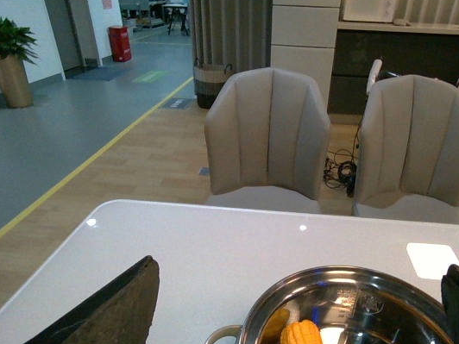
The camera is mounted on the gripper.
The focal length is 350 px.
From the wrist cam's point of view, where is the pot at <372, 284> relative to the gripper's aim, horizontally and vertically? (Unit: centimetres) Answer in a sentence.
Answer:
It needs 11 cm to the right and 22 cm down.
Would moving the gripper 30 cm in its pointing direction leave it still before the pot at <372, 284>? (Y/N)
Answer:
N.
